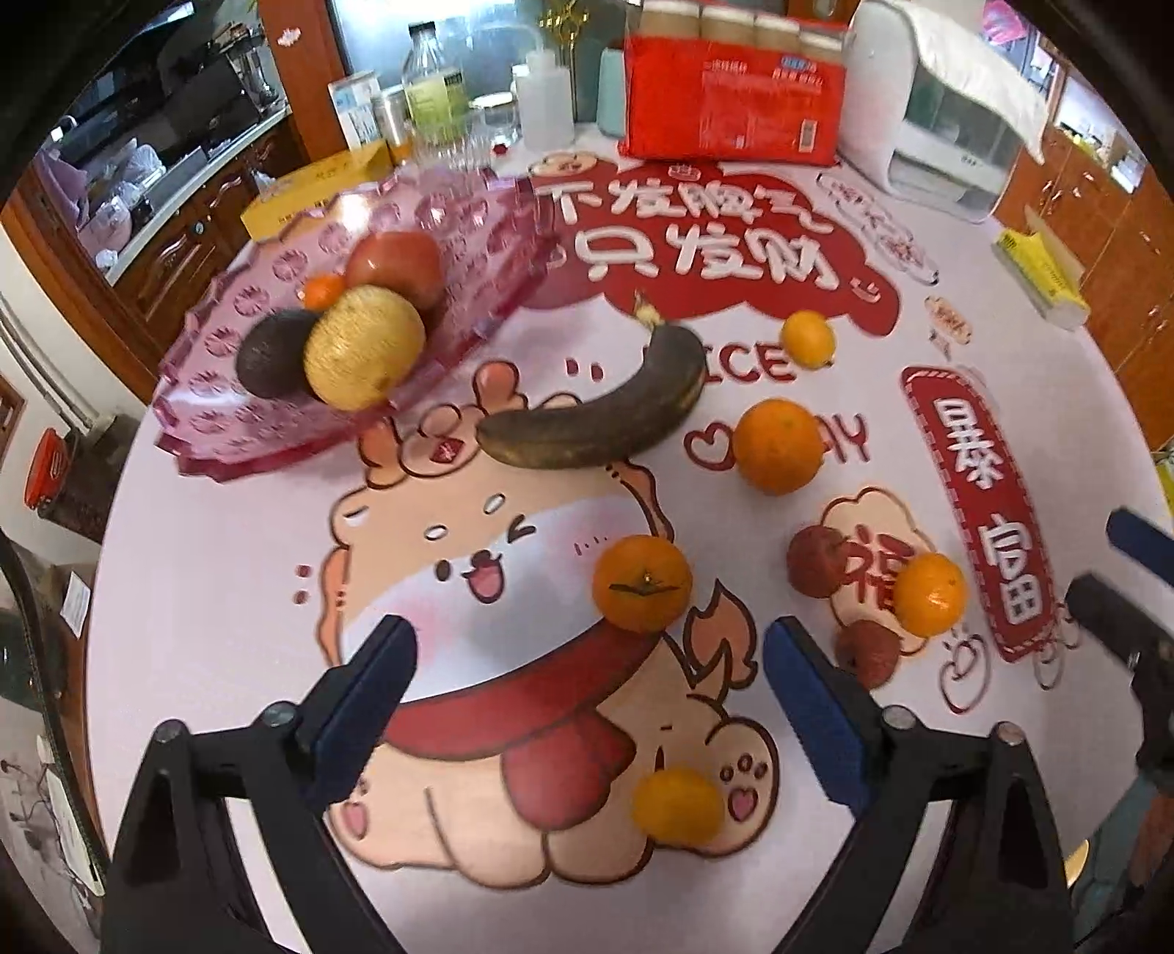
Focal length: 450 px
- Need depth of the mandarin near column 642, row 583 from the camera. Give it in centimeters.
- Approximately 16.4 cm.
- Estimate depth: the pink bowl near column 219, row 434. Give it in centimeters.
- Approximately 19.4 cm.
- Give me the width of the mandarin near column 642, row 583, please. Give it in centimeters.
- Approximately 3.9 cm.
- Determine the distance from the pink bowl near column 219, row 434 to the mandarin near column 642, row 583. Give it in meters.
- Approximately 0.241 m.
